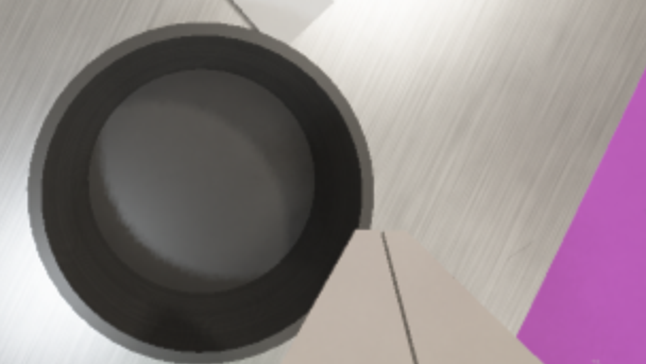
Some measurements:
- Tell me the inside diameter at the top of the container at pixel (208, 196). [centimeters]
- 9.8 centimetres
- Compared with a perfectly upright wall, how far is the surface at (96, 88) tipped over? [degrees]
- 7 degrees
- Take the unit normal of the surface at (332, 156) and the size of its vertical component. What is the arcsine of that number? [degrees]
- 7 degrees
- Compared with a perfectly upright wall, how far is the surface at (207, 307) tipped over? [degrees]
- 8 degrees
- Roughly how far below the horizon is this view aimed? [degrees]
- 76 degrees
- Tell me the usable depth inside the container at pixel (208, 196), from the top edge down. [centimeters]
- 4.8 centimetres
